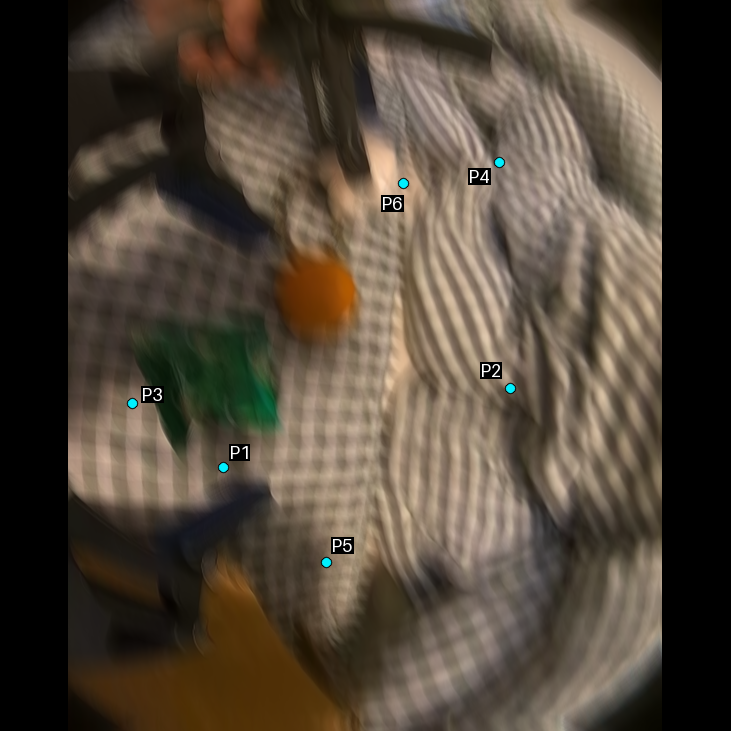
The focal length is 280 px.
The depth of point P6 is 0.26 metres.
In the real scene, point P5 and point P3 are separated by 0.20 metres, point to point.
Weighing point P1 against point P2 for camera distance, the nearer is point P1.
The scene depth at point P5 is 0.21 metres.
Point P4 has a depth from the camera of 0.24 metres.
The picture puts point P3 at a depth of 0.12 metres.
